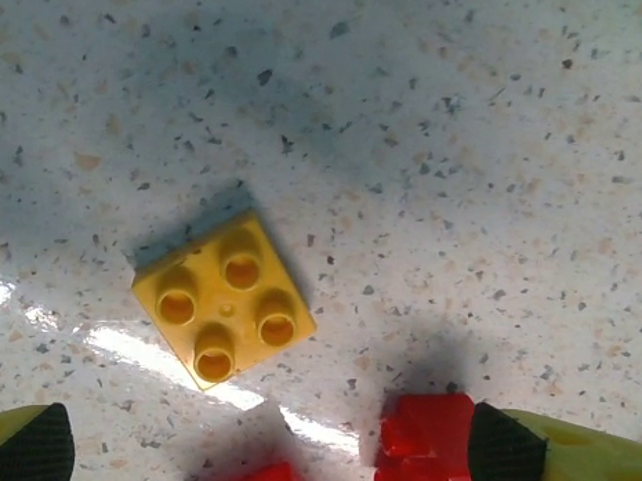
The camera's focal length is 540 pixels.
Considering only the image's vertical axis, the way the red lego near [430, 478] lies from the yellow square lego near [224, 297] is down.
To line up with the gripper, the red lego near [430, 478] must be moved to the left in this image.
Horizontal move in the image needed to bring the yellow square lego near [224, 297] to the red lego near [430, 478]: right.
